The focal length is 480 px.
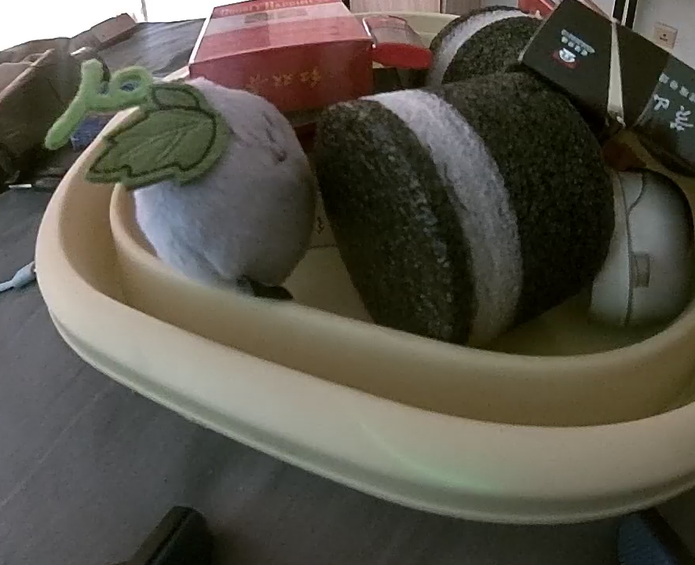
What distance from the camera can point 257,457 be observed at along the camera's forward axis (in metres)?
0.115

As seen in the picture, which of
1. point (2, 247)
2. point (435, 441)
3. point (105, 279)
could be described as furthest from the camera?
point (2, 247)

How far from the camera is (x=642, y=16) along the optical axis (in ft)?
5.038

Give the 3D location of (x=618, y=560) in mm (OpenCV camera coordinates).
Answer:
(64, 64, 87)

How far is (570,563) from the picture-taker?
0.089m

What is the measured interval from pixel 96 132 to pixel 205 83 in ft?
0.632

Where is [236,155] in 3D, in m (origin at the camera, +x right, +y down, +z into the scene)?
(-0.024, -0.028, 0.100)

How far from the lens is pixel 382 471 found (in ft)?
0.245

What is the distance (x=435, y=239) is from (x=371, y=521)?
2.54 inches

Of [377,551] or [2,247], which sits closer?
[377,551]

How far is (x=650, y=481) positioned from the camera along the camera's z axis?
6.5 centimetres

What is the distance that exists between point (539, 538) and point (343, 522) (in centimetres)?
4.7

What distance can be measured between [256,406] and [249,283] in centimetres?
3.1

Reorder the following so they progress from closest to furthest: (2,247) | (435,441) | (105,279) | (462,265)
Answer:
(435,441) < (462,265) < (105,279) < (2,247)

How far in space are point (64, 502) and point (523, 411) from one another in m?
0.120

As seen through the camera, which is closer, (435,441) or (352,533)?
(435,441)

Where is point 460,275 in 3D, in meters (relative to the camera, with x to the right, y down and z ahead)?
(0.022, -0.002, 0.094)

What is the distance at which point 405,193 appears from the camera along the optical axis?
95mm

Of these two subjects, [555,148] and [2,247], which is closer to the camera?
[555,148]

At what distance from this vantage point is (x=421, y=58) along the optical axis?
0.166 meters

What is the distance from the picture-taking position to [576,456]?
68 mm

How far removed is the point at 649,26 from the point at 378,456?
7.298 ft

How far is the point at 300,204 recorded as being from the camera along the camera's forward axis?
0.364ft
